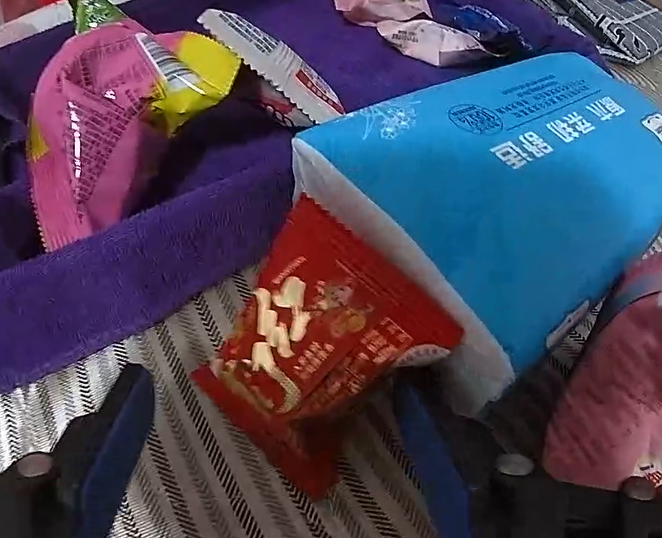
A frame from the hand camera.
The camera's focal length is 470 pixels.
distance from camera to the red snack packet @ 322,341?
10.3 cm.
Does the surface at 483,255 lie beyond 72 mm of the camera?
Yes.
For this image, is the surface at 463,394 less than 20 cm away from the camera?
Yes.
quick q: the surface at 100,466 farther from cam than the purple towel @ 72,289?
No.
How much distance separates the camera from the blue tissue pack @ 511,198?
10.7 cm.
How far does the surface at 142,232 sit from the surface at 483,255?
9.2 cm.
